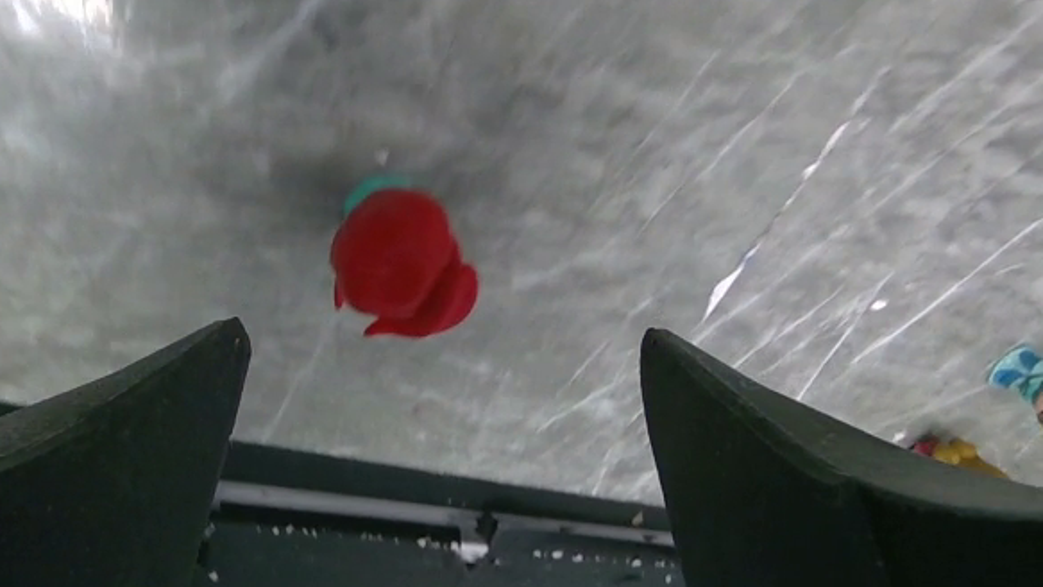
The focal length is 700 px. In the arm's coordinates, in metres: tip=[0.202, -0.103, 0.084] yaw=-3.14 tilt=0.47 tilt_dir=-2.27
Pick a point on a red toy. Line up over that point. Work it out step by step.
Red toy: pixel (396, 258)
Spot straight below the gripper: (408, 267)
Gap right in the picture ≈ -0.002 m
Gap up in the picture ≈ 0.002 m
Picture right, in the arm's axes = (cos(yaw), sin(yaw)) = (cos(-3.14), sin(-3.14)) = (-1.000, -0.002)
Picture up, in the arm's axes = (-sin(yaw), cos(yaw)) = (0.002, -1.000)
Move = gap right × picture right + gap up × picture up = -0.002 × (-1.000, -0.002) + 0.002 × (0.002, -1.000) = (0.002, -0.002) m
Target = tip + move = (0.202, -0.103) + (0.002, -0.002) = (0.204, -0.105) m
Distance to move = √(0.002² + (-0.002)²) = 0.003 m
Lined up before moving (within 0.02 m)? 0.003 < 0.02, so yes
